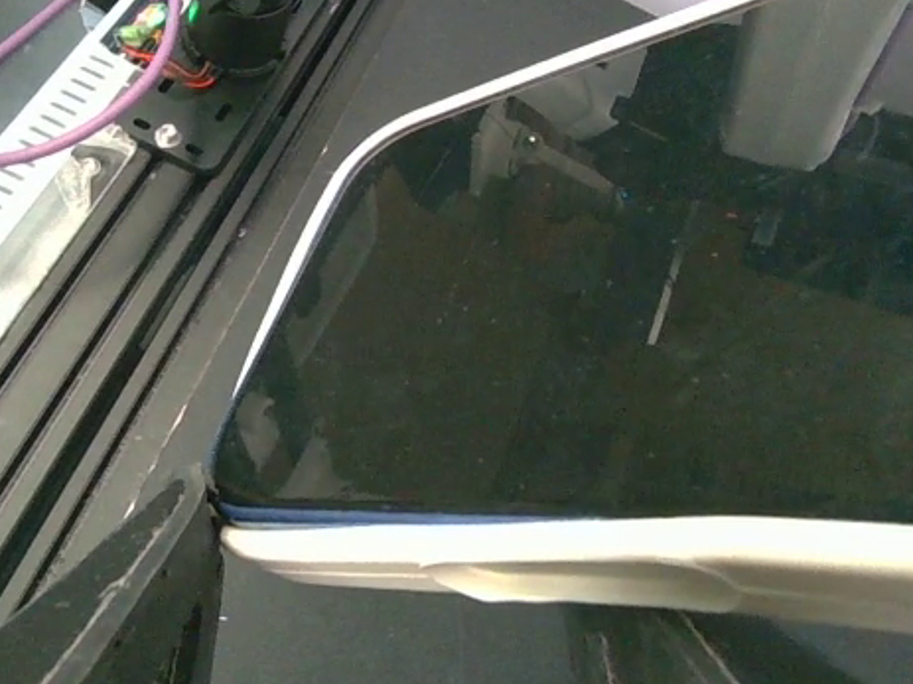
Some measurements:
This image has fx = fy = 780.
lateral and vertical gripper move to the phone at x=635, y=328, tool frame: Right: 1.1 inches, then up: 0.9 inches.
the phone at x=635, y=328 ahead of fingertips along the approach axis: 0.3 inches.
